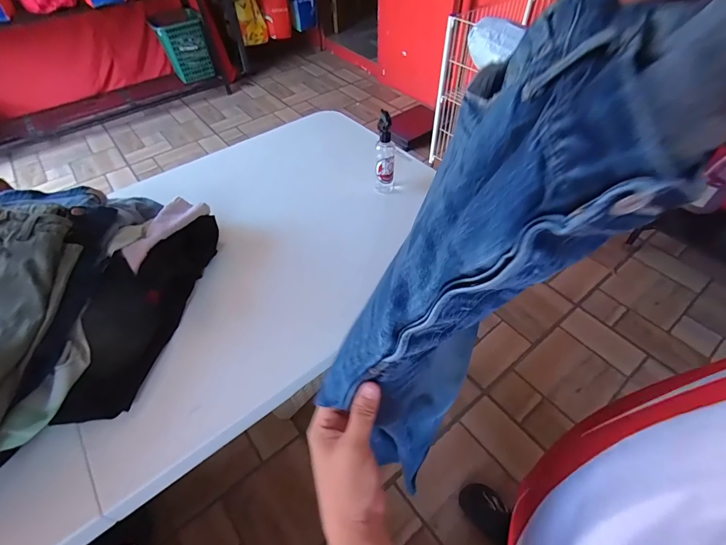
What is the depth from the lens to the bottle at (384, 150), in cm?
83.6
